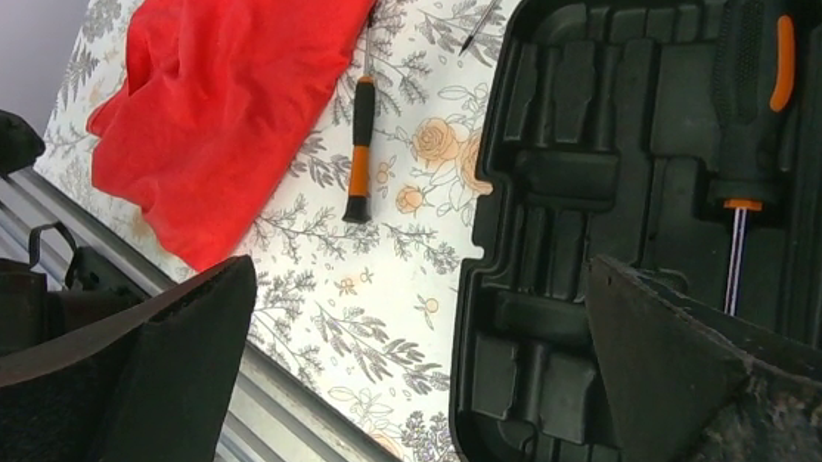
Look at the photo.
Query: Left or right of the claw is the red cloth seen at 254,30? Format: JSON
Result: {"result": "left"}
Query: How far forward, along the gripper's axis, is the red cloth seen at 254,30 from the tips of the jaws? I need it in inches. No need to be exact. Format: JSON
Result: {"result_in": 11}
Query: Is the fingertip distance to the slim screwdriver seen at 363,140 shorter than 20 inches? Format: JSON
Result: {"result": true}
